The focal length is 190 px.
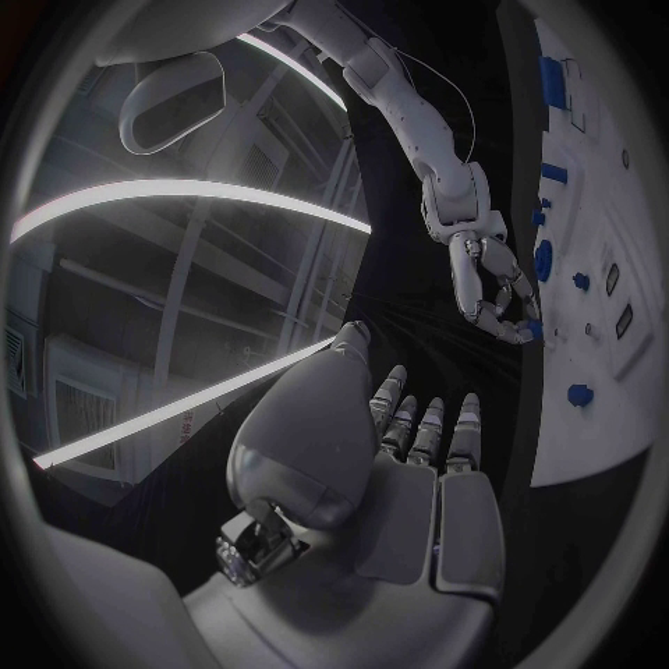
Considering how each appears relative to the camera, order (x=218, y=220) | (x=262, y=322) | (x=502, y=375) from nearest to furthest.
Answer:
(x=502, y=375) → (x=218, y=220) → (x=262, y=322)

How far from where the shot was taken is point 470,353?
2.744 feet

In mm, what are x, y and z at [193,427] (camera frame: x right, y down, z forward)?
(-1724, 868, 1792)

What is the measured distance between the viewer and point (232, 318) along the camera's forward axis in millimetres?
2064

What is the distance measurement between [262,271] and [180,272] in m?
0.983

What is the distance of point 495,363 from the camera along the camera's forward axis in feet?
2.432

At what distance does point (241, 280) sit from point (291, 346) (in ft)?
3.136

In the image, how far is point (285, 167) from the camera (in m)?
2.214

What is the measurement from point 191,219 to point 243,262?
692 mm

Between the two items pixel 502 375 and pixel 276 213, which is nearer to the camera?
pixel 502 375

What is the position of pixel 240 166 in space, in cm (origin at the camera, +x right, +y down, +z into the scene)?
(-115.3, -160.1, 174.8)

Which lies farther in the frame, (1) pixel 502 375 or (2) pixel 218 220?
(2) pixel 218 220

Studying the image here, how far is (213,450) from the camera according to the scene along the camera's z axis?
664 millimetres

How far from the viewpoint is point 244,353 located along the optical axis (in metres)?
2.254

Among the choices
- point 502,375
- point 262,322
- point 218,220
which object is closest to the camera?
point 502,375

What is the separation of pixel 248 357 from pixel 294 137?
8.528ft

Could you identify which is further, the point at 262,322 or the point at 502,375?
the point at 262,322

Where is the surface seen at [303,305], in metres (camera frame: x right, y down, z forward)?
(-0.481, -0.330, 2.593)

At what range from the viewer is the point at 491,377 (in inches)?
28.05

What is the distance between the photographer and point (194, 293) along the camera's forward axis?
168.9 centimetres

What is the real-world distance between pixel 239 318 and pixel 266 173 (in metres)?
1.524

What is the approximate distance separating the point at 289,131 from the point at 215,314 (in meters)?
2.279

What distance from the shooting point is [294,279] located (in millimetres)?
2554
